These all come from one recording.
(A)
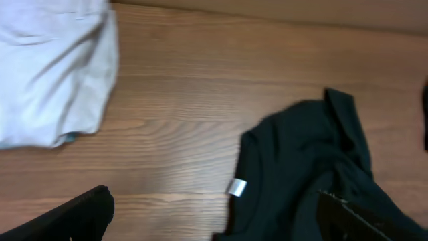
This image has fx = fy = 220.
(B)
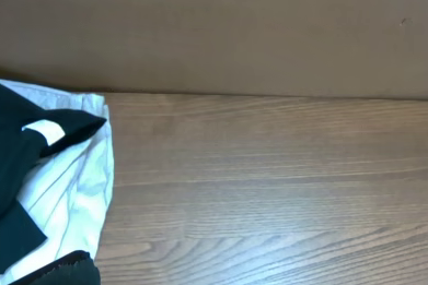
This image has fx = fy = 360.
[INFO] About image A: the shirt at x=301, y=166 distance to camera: 39.7 cm
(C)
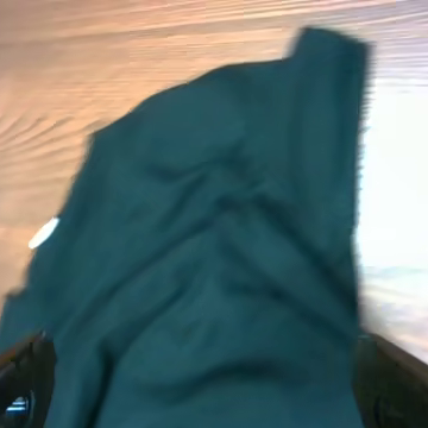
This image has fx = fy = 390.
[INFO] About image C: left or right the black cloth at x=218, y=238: right
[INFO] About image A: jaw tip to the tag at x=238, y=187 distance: 26.9 cm
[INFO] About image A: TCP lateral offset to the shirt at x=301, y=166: 16.0 cm right
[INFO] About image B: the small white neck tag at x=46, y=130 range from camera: 38.3 cm
